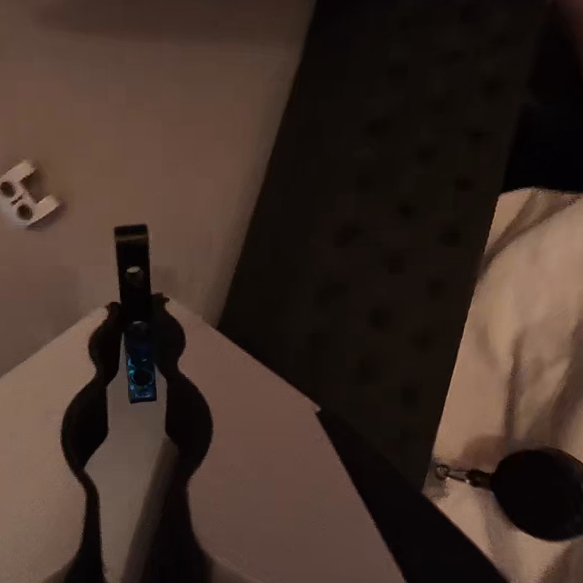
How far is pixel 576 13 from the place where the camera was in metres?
0.308

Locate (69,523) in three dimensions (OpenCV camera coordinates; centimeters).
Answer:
(-2.9, 3.1, 6.7)

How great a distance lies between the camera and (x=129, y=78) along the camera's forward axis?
19.0 cm

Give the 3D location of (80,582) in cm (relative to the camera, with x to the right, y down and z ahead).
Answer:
(-2.6, 3.6, 6.2)

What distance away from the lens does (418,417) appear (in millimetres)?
228

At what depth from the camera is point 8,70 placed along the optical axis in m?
0.165

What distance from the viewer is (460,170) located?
25.1 centimetres

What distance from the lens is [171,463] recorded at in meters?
0.186

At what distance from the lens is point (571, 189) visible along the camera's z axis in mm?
394

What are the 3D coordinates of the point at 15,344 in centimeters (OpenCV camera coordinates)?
(-8.4, 1.6, 15.8)

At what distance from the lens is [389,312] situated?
0.223 meters

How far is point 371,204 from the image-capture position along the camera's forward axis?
0.728ft
